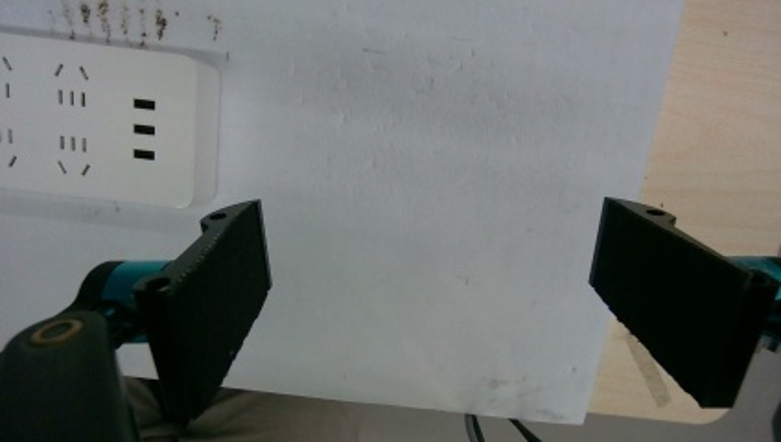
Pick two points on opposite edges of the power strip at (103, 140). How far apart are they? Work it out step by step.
Actual span ≈ 8.5 cm
Edges: (97, 197), (114, 47)
Span in the image = √((114 − 97)² + (197 − 47)²) = 151 px
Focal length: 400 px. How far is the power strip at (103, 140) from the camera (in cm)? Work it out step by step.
Distance = focal length × actual span / span in the image = 400 × 8.5 / 151 = 22.5 cm
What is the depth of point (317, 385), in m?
0.281
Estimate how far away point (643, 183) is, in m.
0.266
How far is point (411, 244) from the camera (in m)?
0.262
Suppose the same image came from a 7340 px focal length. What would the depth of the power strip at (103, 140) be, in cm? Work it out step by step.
Distance = focal length × actual span / span in the image = 7340 × 8.5 / 151 = 413.2 cm
